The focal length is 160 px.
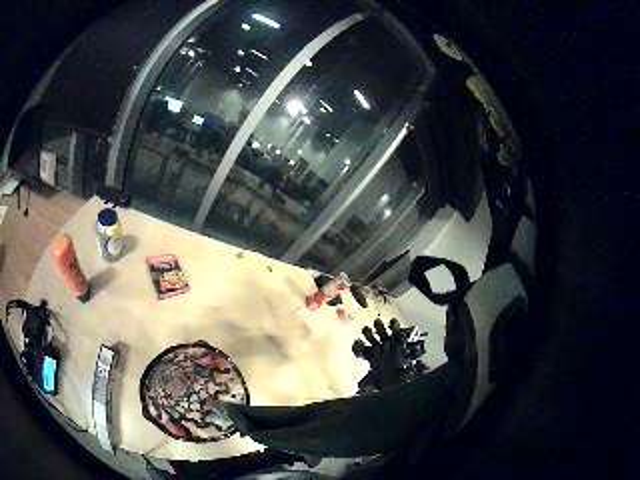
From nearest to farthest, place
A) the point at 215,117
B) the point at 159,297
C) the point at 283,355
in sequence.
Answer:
the point at 159,297
the point at 283,355
the point at 215,117

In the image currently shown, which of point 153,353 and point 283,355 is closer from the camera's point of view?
point 153,353

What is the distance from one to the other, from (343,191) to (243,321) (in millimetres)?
1241

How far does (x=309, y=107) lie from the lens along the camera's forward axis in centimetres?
74.8

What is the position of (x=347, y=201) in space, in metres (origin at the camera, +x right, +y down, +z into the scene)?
(0.611, -0.366, 1.209)

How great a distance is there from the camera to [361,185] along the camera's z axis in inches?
44.48

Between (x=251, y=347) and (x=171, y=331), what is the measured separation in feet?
0.812

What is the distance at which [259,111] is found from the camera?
71.1cm

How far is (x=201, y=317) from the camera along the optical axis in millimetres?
399

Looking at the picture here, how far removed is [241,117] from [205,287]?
906 millimetres

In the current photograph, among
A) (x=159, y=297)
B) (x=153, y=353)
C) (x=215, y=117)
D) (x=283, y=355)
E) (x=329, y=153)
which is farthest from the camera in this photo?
(x=329, y=153)

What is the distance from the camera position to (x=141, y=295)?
1.018ft

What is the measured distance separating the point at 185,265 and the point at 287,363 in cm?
49.6

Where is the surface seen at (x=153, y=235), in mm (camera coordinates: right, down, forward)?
(-421, -33, 454)

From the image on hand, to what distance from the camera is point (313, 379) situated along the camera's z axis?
0.472 metres

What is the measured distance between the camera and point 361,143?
967 mm

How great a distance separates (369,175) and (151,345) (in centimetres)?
156.1

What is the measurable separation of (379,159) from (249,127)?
40.23 inches

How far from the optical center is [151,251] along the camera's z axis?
0.413 metres

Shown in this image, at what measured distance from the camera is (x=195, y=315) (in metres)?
0.390

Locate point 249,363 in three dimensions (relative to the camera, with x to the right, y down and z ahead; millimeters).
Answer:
(-74, 353, 388)

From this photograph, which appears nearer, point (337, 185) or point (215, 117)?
point (215, 117)

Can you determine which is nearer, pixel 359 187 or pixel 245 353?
pixel 245 353
